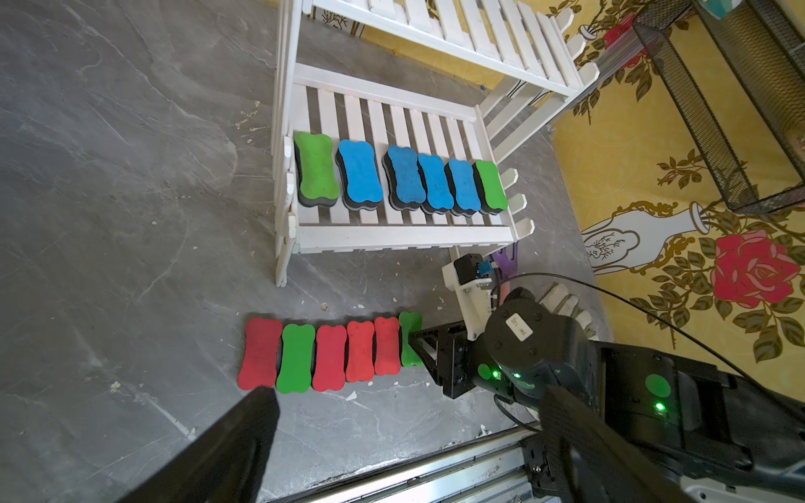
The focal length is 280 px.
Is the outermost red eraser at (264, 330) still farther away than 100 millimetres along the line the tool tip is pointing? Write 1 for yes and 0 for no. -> 1
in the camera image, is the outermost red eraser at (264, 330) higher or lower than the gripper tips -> higher
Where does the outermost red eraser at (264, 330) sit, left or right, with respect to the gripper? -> left
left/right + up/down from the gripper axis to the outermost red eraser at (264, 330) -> left by 164 millimetres, then down by 145 millimetres
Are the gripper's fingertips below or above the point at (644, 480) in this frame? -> above
